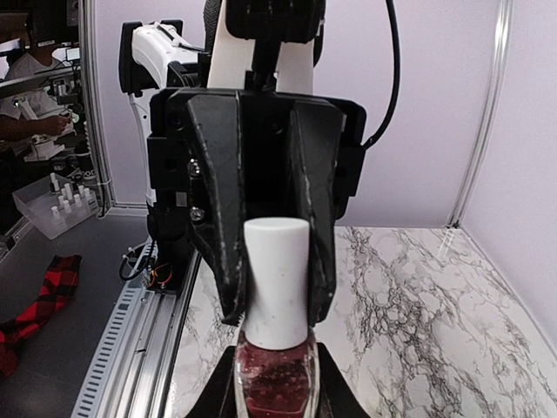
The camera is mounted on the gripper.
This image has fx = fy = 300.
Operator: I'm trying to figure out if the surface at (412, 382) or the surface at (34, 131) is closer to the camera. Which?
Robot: The surface at (412, 382)
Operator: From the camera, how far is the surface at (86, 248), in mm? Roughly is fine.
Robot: Approx. 596 millimeters
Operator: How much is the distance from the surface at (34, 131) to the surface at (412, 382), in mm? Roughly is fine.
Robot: Approx. 1569 millimeters
